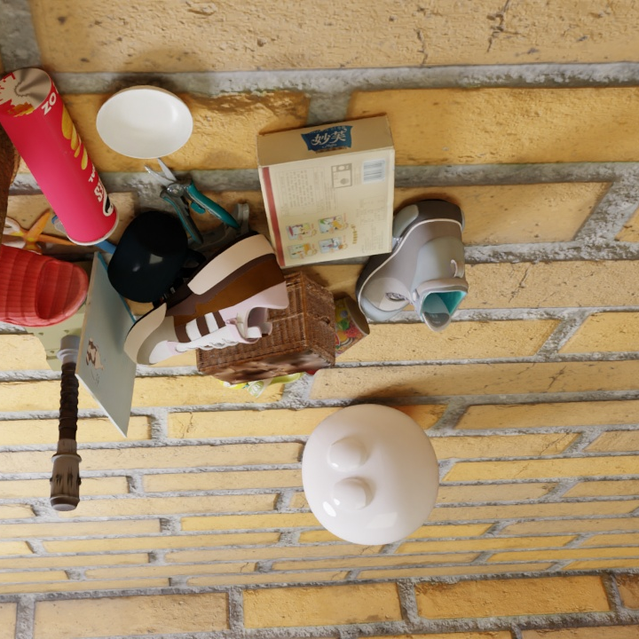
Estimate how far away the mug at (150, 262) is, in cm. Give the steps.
Edges: (180, 220), (115, 290)
Actual size parallel to the image plane ≈ 12.4 cm
Size in pixels = √((180 - 115)² + (290 - 220)²) = 96 px
Focal length ≈ 810 px
Depth = focal length · actual size / size in pixels = 810 · 12.4 / 96 = 104.6 cm
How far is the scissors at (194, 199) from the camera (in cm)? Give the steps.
Edges: (144, 168), (248, 228)
Actual size parallel to the image plane ≈ 14.8 cm
Size in pixels = √((248 - 144)² + (228 - 168)²) = 120 px
Depth = focal length · actual size / size in pixels = 810 · 14.8 / 120 = 99.9 cm
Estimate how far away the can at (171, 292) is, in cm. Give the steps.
Edges: (151, 303), (186, 284)
Actual size parallel to the image plane ≈ 5.7 cm
Size in pixels = √((186 - 151)² + (303 - 284)²) = 40 px
Depth = focal length · actual size / size in pixels = 810 · 5.7 / 40 = 115.4 cm
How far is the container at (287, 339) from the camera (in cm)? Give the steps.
Edges: (196, 352), (335, 351)
Actual size parallel to the image plane ≈ 20.2 cm
Size in pixels = √((335 - 196)² + (352 - 351)²) = 139 px
Depth = focal length · actual size / size in pixels = 810 · 20.2 / 139 = 117.7 cm
